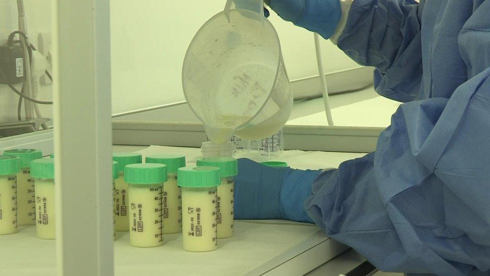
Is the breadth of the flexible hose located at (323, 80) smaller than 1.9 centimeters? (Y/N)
Y
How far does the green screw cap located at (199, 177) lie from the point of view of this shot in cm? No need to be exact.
92 centimeters
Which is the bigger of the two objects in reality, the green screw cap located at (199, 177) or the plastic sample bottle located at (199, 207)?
The plastic sample bottle
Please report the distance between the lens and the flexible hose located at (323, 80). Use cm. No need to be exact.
166 centimeters
